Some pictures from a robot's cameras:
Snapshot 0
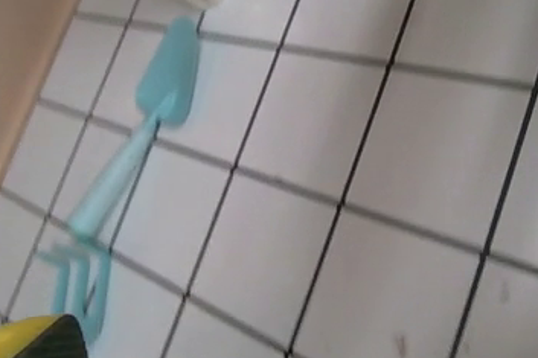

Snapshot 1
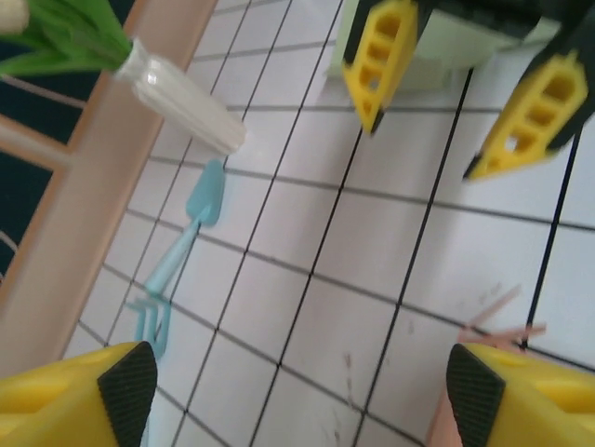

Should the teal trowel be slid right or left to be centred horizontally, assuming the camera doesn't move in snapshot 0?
right
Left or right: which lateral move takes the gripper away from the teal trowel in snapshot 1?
right
